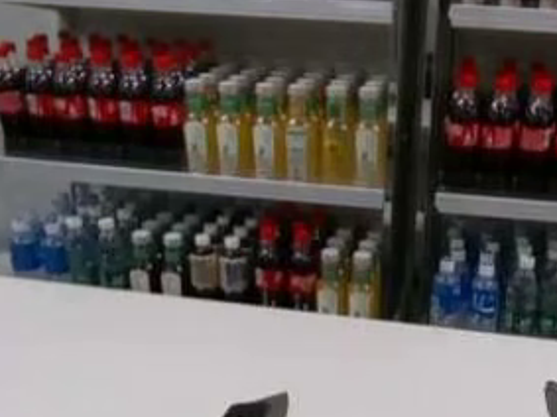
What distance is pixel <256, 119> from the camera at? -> The camera is 140.8 cm from pixel <256, 119>.
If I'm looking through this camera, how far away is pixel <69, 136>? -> It's roughly 155.1 cm from the lens.
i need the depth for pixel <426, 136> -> The depth is 119.8 cm.
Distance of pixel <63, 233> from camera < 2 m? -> yes
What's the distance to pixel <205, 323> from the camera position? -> 62.4 cm from the camera.
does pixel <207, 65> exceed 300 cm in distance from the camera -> no
